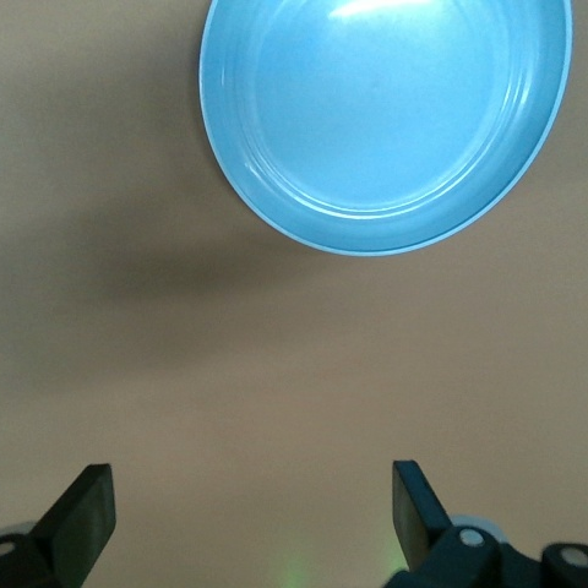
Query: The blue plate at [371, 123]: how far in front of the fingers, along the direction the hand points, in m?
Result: Estimated 0.138 meters.
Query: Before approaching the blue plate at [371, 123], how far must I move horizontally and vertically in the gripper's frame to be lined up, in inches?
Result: Move the gripper 2.5 inches to the right and 5.8 inches up.
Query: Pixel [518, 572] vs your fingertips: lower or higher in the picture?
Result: Pixel [518, 572] is lower in the picture.
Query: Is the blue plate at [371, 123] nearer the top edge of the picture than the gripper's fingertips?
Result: Yes.
